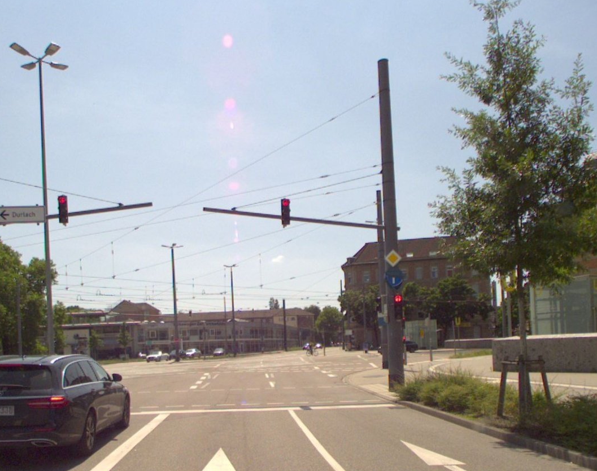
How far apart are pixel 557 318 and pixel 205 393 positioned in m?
20.5

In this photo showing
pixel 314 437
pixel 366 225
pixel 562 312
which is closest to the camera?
pixel 314 437

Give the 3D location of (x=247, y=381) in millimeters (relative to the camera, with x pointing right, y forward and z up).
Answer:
(-2468, 25150, -6794)

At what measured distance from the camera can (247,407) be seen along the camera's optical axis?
13840 millimetres

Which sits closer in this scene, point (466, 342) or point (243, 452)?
point (243, 452)

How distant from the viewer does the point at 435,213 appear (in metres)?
11.1

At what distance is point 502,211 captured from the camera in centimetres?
1006

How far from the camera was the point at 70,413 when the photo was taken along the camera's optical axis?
664 centimetres

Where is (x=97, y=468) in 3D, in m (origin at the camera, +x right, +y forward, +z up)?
(-2.63, 6.49, -2.96)

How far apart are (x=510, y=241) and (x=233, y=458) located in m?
5.70

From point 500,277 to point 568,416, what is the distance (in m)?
3.45

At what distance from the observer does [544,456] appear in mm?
7450

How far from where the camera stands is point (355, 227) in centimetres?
1867

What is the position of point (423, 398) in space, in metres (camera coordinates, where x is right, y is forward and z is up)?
(3.04, 13.45, -3.99)

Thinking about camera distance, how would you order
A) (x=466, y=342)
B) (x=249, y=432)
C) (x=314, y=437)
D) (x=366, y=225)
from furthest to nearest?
(x=466, y=342) > (x=366, y=225) > (x=249, y=432) > (x=314, y=437)

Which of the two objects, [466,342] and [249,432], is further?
[466,342]

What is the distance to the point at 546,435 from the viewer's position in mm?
8318

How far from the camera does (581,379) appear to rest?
17692 mm

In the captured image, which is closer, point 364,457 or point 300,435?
point 364,457

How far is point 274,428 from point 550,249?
555cm

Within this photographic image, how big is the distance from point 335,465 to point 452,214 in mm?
5875

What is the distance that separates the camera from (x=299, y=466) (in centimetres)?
663

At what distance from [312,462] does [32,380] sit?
3897 millimetres
